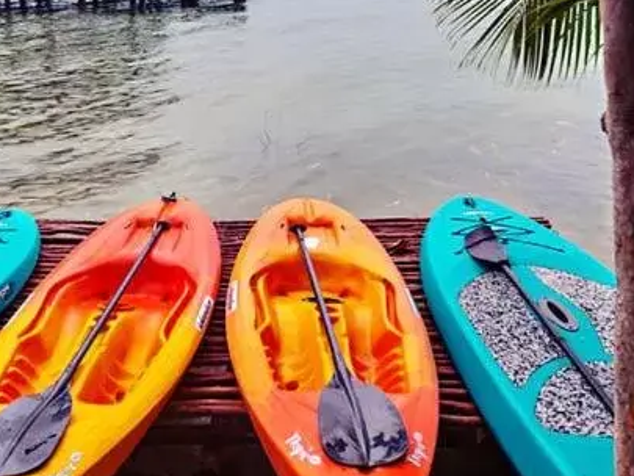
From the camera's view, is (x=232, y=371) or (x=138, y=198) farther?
(x=138, y=198)

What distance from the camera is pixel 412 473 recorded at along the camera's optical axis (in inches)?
129

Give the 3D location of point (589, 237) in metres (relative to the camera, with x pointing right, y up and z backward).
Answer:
(2.48, 0.04, -8.96)

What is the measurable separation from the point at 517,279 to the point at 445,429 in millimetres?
1348

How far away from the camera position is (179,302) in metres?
4.68

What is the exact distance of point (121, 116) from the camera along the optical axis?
42.6ft

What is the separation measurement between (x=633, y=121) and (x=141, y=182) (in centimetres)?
868

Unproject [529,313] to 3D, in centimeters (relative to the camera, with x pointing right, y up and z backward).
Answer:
(101, -36, -469)

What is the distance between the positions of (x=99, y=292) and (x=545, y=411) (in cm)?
240

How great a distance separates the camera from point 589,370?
13.6 ft

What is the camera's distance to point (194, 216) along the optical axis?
5835mm

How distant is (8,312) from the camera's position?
4.93 meters

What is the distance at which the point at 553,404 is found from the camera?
389 centimetres

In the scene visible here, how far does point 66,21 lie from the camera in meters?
22.9

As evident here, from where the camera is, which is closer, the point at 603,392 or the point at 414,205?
the point at 603,392

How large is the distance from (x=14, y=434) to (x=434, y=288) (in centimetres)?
266

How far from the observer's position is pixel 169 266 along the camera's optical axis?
16.7 ft

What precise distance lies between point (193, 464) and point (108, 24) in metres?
20.2

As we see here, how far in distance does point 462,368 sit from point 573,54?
2130 mm

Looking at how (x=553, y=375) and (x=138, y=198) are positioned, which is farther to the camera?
(x=138, y=198)

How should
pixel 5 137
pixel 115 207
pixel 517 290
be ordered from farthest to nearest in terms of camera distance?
pixel 5 137, pixel 115 207, pixel 517 290

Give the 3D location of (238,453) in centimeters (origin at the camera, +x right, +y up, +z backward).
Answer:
(-37, -95, -402)

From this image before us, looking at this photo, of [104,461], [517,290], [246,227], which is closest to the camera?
[104,461]
